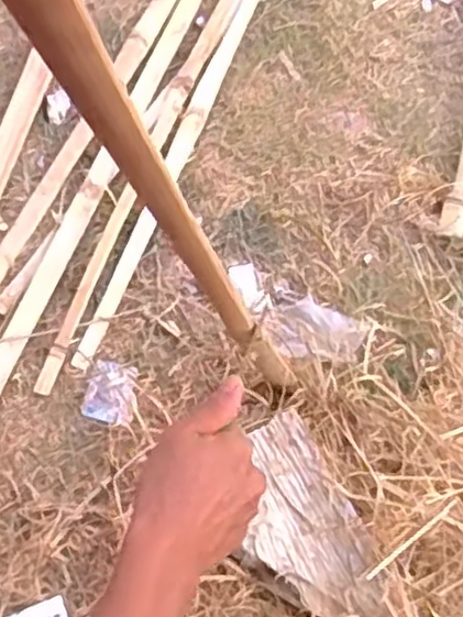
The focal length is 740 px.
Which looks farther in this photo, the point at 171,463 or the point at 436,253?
the point at 436,253

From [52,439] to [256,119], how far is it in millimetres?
444

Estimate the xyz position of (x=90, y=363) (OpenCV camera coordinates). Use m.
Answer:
(-0.139, 0.055, 0.728)

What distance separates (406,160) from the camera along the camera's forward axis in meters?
0.896

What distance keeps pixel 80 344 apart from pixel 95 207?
0.160 m

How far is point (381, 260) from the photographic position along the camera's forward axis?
845 mm

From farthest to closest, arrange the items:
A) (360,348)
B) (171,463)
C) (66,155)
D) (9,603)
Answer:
(66,155) → (360,348) → (9,603) → (171,463)

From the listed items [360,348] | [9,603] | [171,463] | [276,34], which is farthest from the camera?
[276,34]

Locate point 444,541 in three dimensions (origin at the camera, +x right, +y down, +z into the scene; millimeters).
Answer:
(182, 200, 648)

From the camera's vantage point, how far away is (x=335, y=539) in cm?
64.1

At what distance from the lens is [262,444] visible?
0.674m

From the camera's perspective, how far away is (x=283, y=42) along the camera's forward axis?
937 mm

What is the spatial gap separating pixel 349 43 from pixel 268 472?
573mm

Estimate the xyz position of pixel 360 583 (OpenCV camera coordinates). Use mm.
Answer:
(108, 232, 631)

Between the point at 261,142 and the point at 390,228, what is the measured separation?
7.03 inches

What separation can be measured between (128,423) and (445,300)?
364 millimetres

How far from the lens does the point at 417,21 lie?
1005mm

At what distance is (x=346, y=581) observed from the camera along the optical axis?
0.629 metres

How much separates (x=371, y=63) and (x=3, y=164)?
470 mm

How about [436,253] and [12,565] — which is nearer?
[12,565]

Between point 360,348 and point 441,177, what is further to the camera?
point 441,177

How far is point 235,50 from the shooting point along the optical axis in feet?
3.013

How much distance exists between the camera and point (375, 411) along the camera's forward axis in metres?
0.697
